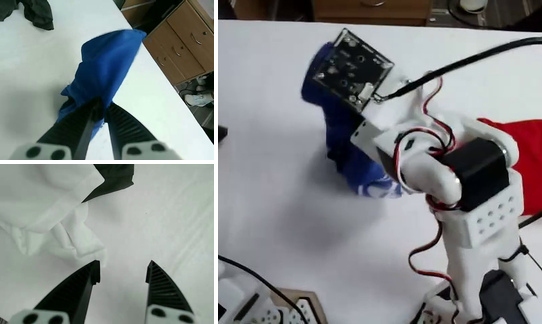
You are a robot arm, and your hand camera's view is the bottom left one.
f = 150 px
<question>Depth estimate for the black shirt at (113,177), please. Roughly is fine. Tell me briefly.</question>
<answer>The black shirt at (113,177) sits 148mm from the camera.</answer>
<question>Can you tell me which is farther away, the spot at pixel (138,230) or the spot at pixel (88,181)? Answer in a sentence.</question>
<answer>Of the pair the spot at pixel (138,230) and the spot at pixel (88,181), the one farther out is the spot at pixel (138,230).</answer>
<question>What's the camera's distance to the spot at pixel (107,237)? Roughly is fine. Answer in a sentence.</question>
<answer>Seen from the camera, the spot at pixel (107,237) lies at a depth of 178mm.</answer>
<question>What's the distance between the black shirt at (113,177) and the rumpled white shirt at (50,207)? Roughly is fine. Answer in a sentence.</question>
<answer>In the real scene, the black shirt at (113,177) and the rumpled white shirt at (50,207) are separated by 68mm, point to point.</answer>
<question>Distance from camera: which is greater, the spot at pixel (165,280) or the rumpled white shirt at (50,207)? Answer in a sentence.</question>
<answer>Given the spot at pixel (165,280) and the rumpled white shirt at (50,207), the farther one from the lens is the rumpled white shirt at (50,207).</answer>
